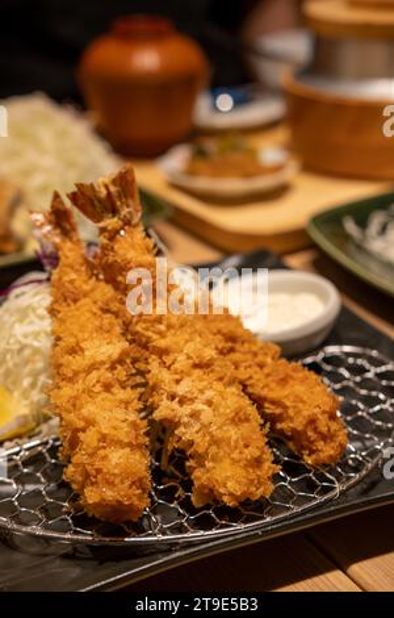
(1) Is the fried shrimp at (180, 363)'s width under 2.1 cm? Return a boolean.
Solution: False
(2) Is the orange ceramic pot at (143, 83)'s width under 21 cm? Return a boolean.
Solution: True
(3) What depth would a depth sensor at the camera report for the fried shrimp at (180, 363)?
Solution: 53.5 cm.
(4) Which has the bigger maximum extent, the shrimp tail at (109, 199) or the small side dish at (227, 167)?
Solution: The small side dish.
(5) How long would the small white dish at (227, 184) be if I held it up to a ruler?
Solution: 8.9 cm.
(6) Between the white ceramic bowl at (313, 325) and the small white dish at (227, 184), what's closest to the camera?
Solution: The white ceramic bowl.
